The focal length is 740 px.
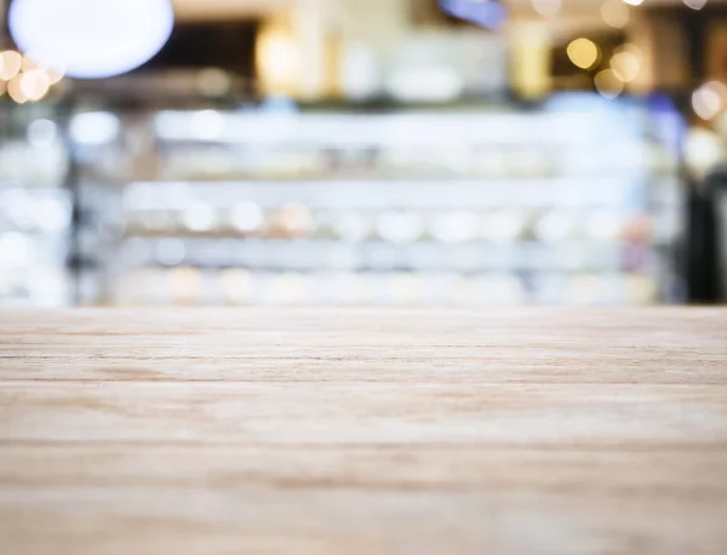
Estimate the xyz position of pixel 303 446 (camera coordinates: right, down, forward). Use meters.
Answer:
(-0.04, 0.10, 0.44)

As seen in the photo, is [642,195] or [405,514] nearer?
[405,514]

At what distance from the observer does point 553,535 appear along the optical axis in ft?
1.07

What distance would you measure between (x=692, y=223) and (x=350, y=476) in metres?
3.61

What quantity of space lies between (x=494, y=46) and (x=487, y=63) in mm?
178

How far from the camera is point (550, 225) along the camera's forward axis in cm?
367

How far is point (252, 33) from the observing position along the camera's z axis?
9000 millimetres

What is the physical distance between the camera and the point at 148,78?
6172 mm

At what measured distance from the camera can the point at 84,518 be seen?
34 centimetres

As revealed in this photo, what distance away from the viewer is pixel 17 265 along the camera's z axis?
13.1ft

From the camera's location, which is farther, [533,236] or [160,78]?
[160,78]

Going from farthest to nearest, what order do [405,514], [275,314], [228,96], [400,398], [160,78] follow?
[160,78], [228,96], [275,314], [400,398], [405,514]

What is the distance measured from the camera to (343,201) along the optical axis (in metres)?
3.71

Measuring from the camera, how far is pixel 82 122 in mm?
3736

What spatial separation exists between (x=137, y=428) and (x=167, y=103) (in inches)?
134

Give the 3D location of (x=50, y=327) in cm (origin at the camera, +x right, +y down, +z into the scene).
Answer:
(-38, 6, 91)

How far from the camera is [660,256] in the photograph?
3639mm

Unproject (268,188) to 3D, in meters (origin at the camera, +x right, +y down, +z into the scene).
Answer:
(-0.48, -0.45, 3.73)

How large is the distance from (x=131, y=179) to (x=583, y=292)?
2.31 metres

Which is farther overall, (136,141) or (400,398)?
(136,141)

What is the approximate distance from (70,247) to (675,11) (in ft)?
25.5

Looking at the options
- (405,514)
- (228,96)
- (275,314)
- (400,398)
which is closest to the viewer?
(405,514)

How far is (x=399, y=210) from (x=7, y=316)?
2.78 m
